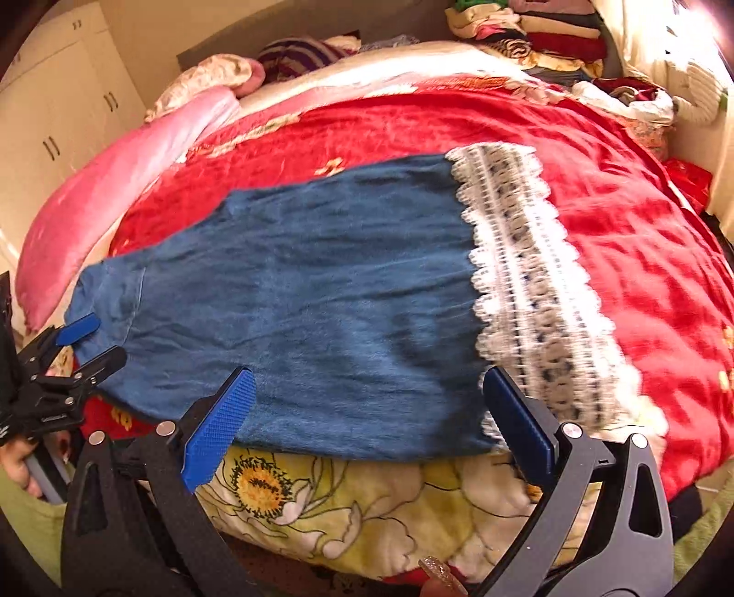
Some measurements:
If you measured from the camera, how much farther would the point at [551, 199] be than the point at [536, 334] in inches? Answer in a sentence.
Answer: It's 2.5 in farther away.
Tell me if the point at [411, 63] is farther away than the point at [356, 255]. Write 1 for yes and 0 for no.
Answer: 1
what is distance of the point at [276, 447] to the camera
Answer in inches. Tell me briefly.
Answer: Close to 4.8 in.
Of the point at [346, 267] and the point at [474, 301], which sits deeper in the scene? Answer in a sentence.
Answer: The point at [346, 267] is the more distant one.
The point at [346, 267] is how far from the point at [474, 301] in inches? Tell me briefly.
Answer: Estimated: 3.1 in.
